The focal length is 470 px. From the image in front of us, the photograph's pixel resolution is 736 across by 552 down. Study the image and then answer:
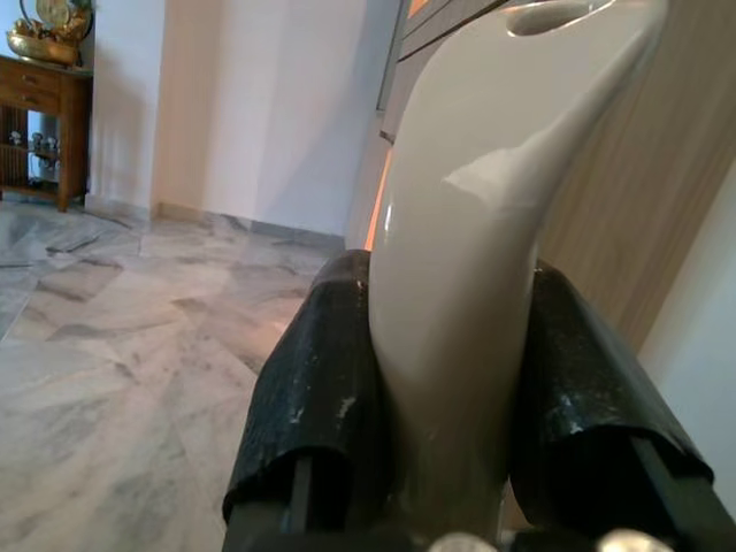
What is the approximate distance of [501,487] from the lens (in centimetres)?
6.6

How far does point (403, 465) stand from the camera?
2.52 inches

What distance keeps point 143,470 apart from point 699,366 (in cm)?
109.2

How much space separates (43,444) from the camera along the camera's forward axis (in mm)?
984

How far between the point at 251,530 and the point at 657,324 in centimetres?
97.6

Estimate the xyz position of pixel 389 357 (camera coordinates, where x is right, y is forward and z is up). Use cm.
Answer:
(0.3, 6.1, -1.2)

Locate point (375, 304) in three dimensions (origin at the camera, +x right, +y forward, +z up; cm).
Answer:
(0.1, 6.3, -0.5)

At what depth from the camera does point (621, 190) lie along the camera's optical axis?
0.794m

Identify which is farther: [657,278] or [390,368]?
[657,278]

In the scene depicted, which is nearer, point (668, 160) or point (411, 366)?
point (411, 366)

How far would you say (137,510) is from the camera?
34.84 inches

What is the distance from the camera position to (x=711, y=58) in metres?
0.764

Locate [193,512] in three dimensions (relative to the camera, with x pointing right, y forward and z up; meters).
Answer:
(-0.344, 0.910, -0.477)

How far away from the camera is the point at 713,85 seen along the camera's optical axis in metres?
0.772

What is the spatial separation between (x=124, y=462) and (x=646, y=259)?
1.116 meters

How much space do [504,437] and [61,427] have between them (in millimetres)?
1251

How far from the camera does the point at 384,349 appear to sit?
62mm

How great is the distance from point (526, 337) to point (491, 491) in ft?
0.074

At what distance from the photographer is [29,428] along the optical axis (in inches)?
39.97

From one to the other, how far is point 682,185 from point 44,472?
1306 millimetres

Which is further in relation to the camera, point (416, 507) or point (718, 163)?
point (718, 163)
